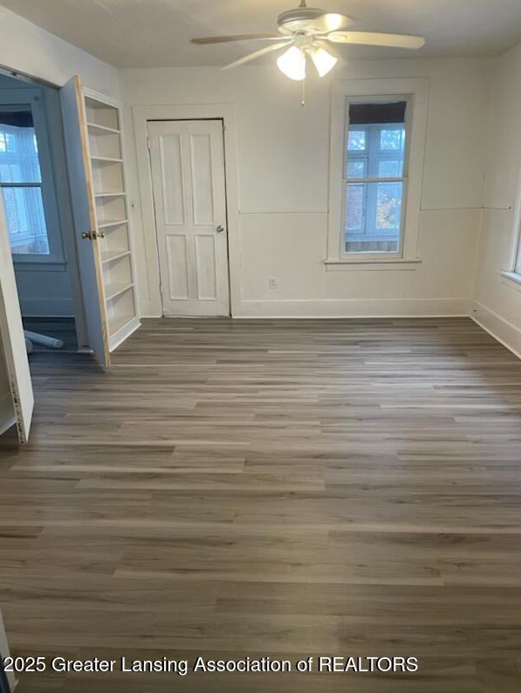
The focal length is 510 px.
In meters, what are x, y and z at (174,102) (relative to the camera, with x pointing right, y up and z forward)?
(-0.86, 2.46, 5.18)

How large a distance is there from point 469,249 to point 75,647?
201 inches

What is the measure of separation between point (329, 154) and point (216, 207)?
4.21 ft

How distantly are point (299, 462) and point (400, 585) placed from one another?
95 cm

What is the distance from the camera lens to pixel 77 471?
274 cm

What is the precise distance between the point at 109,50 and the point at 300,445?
3.75 m

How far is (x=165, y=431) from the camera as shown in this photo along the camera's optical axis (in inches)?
125

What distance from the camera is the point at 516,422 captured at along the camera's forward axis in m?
3.19

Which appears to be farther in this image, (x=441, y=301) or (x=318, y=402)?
(x=441, y=301)

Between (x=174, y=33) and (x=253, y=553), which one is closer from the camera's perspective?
(x=253, y=553)

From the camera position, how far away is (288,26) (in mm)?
2808

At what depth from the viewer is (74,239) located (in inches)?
173

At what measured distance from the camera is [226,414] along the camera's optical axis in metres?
3.38

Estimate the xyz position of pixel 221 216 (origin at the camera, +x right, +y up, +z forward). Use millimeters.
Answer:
(-420, 1391, 5501)

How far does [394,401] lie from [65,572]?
7.59 feet

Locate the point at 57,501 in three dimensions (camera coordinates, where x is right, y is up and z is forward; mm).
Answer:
(-983, -751, 2485)

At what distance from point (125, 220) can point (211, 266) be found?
1.03 m

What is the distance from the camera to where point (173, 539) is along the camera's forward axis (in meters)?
2.20

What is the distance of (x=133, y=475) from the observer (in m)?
2.69

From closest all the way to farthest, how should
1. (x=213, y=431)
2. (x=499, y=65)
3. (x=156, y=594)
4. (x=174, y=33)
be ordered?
(x=156, y=594), (x=213, y=431), (x=174, y=33), (x=499, y=65)

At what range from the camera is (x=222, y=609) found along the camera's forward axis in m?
1.84

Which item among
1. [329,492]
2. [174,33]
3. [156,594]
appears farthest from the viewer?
[174,33]

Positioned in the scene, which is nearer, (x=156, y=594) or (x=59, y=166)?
(x=156, y=594)
